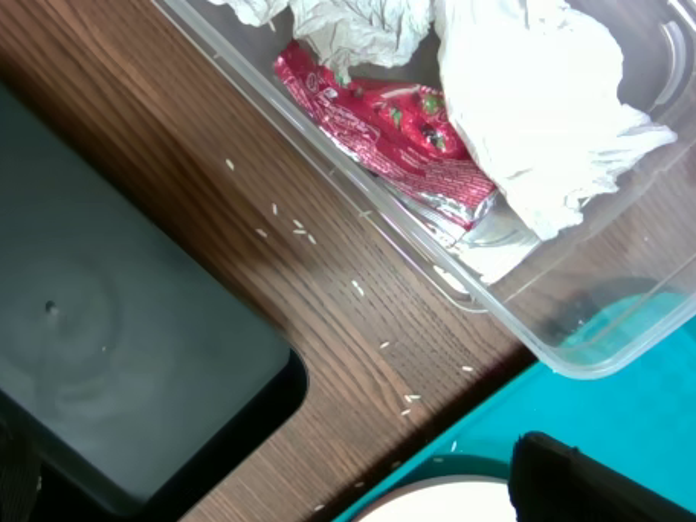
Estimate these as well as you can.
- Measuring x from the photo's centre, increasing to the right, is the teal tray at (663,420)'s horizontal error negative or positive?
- positive
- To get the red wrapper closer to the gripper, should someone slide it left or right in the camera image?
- left
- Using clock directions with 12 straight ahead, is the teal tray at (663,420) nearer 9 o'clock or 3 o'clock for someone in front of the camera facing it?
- 9 o'clock
